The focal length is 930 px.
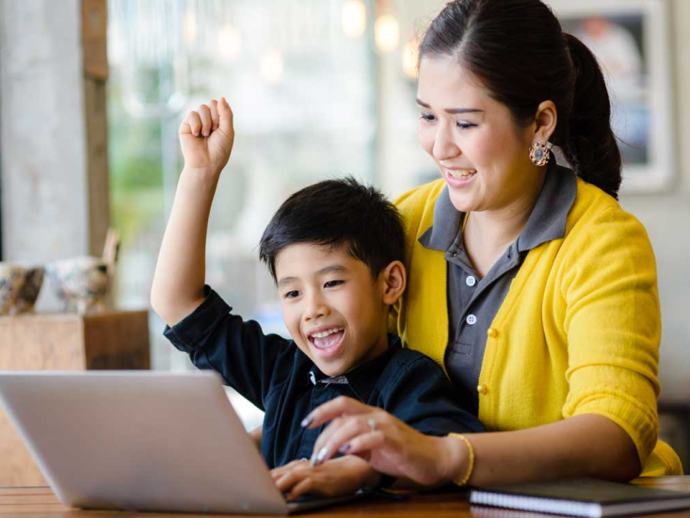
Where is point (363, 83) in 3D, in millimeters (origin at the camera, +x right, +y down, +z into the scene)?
(116, -1085, 5723)

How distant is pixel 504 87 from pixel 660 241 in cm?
387

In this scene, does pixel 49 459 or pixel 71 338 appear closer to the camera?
pixel 49 459

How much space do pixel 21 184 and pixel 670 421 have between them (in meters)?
3.41

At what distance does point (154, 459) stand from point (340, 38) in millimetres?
5117

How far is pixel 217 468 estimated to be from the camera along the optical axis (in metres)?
1.04

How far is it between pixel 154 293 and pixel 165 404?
0.57m

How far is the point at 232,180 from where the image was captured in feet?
19.1

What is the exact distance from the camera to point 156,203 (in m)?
5.51

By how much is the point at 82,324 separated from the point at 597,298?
3.95 feet

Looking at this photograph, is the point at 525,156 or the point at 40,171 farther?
the point at 40,171

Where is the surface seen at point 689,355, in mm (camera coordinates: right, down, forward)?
(1854, 519, 4985)

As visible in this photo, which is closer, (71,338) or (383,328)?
(383,328)

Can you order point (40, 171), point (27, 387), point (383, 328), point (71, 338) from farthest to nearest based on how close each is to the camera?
1. point (40, 171)
2. point (71, 338)
3. point (383, 328)
4. point (27, 387)

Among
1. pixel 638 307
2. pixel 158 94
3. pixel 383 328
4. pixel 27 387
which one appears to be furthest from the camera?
pixel 158 94

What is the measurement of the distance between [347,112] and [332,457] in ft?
15.3

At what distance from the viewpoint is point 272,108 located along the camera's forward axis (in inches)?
227

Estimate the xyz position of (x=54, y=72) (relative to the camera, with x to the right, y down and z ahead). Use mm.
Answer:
(-838, -539, 2669)

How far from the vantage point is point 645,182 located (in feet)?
16.3

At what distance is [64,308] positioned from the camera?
228 cm

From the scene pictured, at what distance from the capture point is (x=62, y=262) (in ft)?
7.31

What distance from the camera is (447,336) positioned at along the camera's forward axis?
1526mm

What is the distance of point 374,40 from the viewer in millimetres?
5742
